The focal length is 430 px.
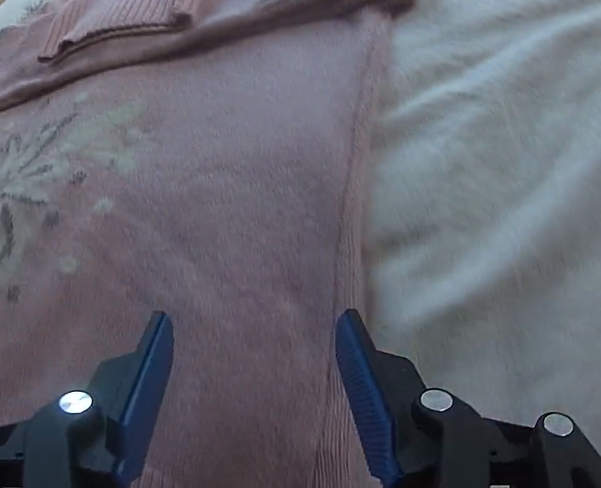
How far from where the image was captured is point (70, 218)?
239mm

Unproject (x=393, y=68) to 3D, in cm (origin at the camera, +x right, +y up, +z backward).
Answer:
(5.2, 9.3, -21.4)

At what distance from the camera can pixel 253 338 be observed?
7.23 inches

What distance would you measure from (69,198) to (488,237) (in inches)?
9.50

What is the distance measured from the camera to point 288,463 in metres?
0.15

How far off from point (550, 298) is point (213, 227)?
0.16 m

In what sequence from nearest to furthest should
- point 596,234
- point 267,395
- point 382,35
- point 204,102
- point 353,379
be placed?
point 353,379, point 596,234, point 267,395, point 382,35, point 204,102

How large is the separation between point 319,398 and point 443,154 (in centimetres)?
11.7

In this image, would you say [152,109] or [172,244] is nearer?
[172,244]

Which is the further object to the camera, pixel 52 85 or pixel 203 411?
pixel 52 85

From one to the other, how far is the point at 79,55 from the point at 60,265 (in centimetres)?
19.9

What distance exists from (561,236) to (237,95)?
19.5 centimetres

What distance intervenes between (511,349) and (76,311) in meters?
0.21

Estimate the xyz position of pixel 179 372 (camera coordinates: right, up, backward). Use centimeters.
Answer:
(-5.5, -6.1, -18.8)

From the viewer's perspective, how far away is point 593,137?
15.1cm

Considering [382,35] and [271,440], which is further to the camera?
[382,35]

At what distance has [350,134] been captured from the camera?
0.667 feet

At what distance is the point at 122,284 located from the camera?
0.706 feet

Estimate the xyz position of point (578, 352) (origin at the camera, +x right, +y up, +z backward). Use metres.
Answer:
(0.101, -0.041, -0.128)

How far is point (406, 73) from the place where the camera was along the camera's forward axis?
0.21 m

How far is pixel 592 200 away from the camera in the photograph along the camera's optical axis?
0.14 m

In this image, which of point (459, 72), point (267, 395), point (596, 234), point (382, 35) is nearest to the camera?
point (596, 234)

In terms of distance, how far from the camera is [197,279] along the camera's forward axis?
0.672ft
